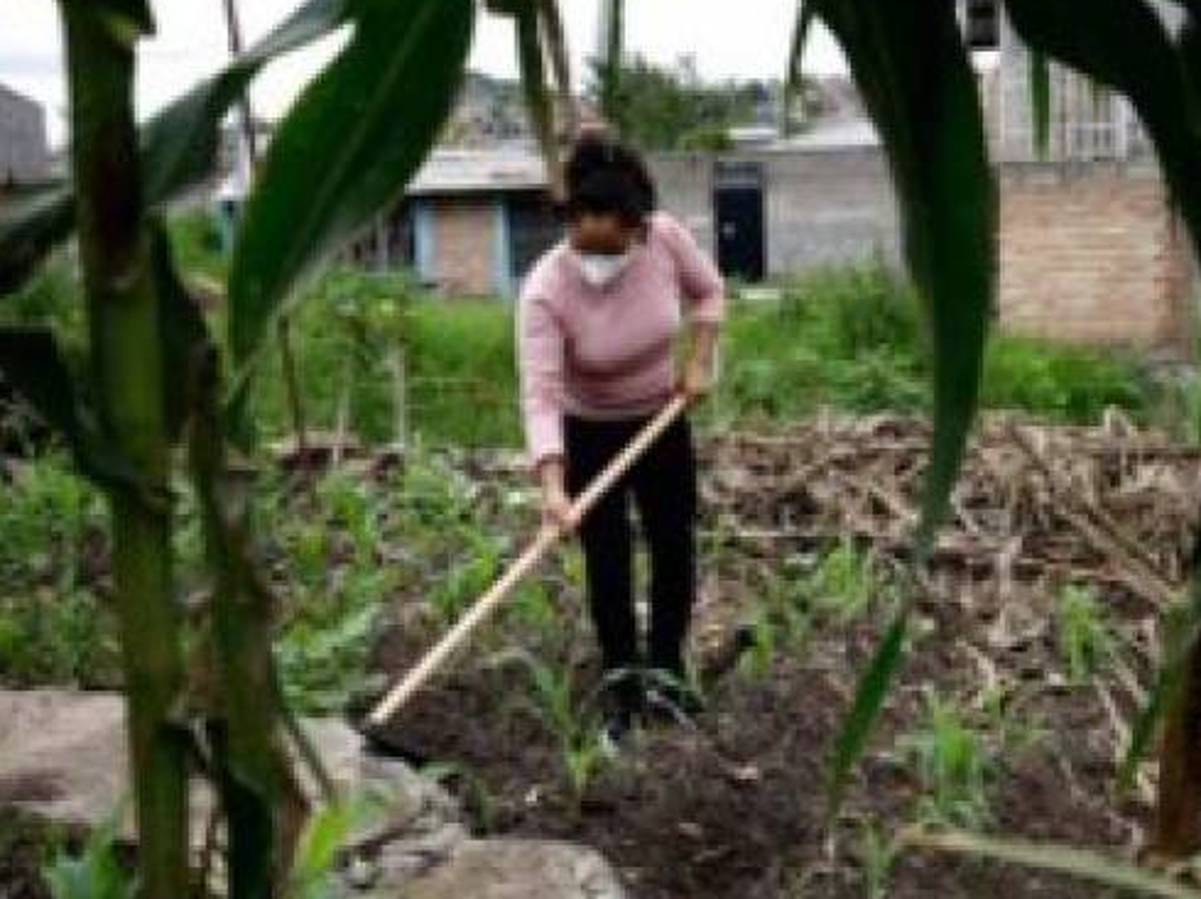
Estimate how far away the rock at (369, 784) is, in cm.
213.9
